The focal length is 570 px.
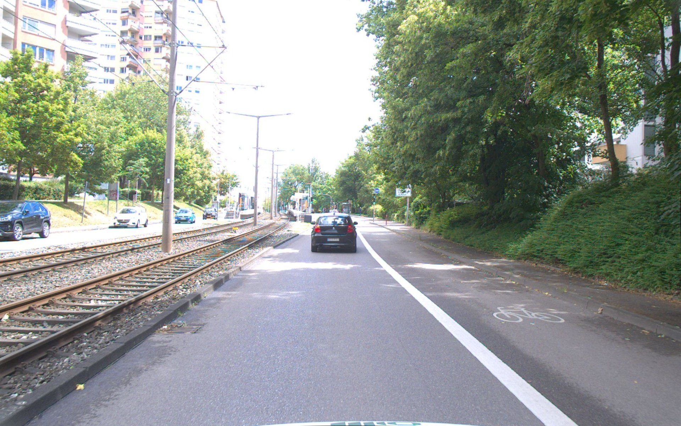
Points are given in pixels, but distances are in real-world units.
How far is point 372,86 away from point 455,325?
104 ft

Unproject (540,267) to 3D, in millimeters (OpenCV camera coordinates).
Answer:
(5151, 1458, 15205)

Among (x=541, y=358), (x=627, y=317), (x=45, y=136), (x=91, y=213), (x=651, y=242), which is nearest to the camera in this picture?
(x=541, y=358)

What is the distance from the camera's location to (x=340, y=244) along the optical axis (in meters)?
20.4

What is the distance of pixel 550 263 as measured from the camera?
1577 centimetres

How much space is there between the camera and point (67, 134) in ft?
122

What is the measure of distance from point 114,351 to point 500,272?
10.7 metres

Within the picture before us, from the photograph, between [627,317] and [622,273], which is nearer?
[627,317]

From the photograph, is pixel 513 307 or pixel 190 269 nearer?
pixel 513 307

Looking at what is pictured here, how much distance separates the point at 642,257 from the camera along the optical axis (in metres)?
11.5

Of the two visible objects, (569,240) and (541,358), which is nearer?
(541,358)

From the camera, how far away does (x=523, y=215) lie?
21.5 m

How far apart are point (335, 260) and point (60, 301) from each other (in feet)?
31.3

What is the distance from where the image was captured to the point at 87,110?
1694 inches

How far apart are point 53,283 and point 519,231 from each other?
1555 centimetres

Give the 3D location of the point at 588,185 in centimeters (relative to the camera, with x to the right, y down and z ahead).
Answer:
(678, -64, 1598)

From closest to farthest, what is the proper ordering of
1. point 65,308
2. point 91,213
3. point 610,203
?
point 65,308 → point 610,203 → point 91,213

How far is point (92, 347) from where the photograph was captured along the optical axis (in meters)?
6.47

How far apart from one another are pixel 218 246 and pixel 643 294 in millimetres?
17384

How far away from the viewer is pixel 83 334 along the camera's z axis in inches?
280

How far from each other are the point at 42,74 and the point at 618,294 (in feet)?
122

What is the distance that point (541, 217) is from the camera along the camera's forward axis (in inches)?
819

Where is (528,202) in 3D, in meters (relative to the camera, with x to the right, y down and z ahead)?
(6.80, -0.25, 21.40)
